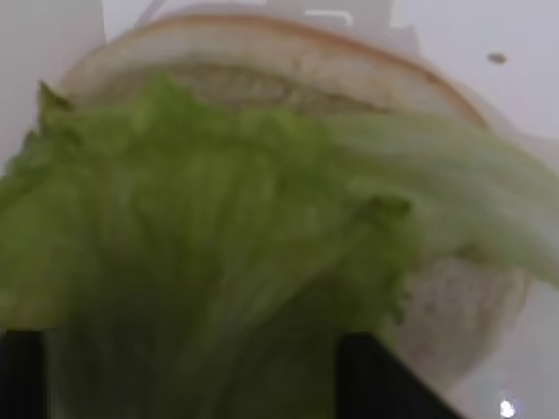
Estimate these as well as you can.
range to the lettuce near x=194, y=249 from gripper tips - 2.8cm
